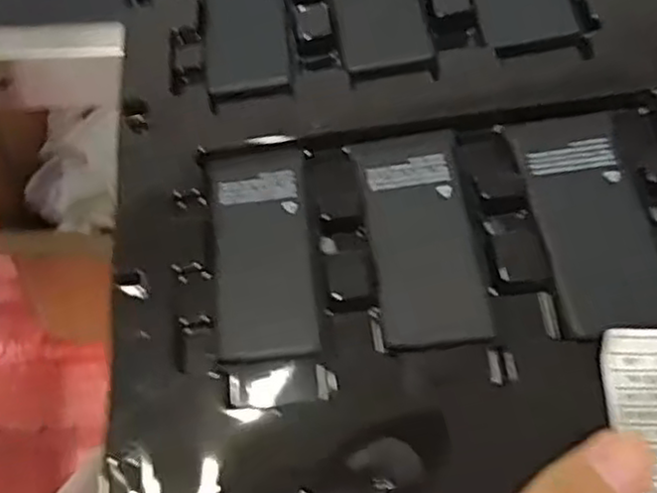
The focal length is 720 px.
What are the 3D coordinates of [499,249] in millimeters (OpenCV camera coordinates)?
(56, 0, 250)

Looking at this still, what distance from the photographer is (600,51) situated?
0.274 meters

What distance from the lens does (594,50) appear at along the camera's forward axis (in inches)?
10.80

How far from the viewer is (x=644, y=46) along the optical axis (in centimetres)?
27.1

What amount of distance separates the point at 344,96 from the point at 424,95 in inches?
1.17

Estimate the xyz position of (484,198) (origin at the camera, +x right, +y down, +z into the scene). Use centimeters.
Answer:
(5.3, -1.7, 25.5)

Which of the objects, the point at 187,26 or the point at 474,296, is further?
the point at 187,26

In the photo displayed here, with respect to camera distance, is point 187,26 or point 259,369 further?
point 187,26

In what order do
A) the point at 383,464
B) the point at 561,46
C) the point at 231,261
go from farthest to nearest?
the point at 561,46
the point at 231,261
the point at 383,464

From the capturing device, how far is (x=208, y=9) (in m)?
0.300

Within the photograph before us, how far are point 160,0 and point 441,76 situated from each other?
125 mm

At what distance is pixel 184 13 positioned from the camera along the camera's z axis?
11.67 inches

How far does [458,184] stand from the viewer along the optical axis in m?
0.257

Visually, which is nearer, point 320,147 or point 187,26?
point 320,147

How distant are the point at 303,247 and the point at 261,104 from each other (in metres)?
0.062

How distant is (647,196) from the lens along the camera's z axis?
256 millimetres

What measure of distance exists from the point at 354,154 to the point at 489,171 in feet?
0.156

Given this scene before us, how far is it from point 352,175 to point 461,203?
0.128 feet

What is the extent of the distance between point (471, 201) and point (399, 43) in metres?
0.075

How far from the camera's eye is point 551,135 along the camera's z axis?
0.870 ft

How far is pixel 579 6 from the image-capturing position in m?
0.283

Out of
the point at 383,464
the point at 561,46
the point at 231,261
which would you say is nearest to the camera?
the point at 383,464

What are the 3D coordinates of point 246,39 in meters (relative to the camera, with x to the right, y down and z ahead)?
(-0.034, -0.087, 0.292)
